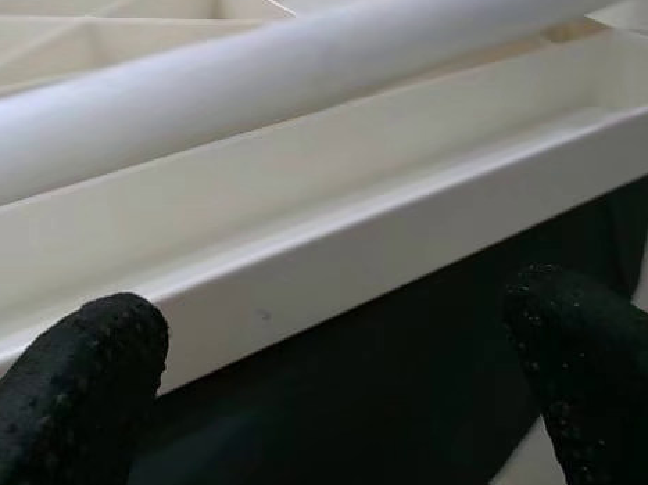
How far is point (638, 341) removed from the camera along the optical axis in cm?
7.0

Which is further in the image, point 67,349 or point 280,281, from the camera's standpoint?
point 280,281

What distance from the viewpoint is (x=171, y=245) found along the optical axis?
17.5 centimetres

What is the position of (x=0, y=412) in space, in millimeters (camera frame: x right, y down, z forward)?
(-35, 18, 59)

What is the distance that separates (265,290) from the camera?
158mm

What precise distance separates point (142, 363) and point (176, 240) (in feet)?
0.30

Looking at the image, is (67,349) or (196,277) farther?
(196,277)

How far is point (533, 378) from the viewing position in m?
0.09

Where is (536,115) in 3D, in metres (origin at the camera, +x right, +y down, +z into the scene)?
(0.091, -0.055, 0.248)

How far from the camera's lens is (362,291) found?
18.3cm

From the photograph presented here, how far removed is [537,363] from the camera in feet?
0.29

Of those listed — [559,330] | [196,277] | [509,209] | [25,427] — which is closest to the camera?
[25,427]

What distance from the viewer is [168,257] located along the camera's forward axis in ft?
0.57

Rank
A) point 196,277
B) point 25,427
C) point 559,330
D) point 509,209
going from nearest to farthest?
point 25,427
point 559,330
point 196,277
point 509,209

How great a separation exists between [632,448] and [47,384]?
0.229 ft

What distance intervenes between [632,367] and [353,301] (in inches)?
4.64

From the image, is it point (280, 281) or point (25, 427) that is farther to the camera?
point (280, 281)

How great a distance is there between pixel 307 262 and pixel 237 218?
0.04 metres

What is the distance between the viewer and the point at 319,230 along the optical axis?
0.522 feet

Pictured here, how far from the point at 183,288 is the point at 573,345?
0.09 metres

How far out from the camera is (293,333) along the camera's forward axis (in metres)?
0.18

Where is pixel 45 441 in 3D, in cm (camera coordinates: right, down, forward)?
(-3.0, 2.1, 5.8)
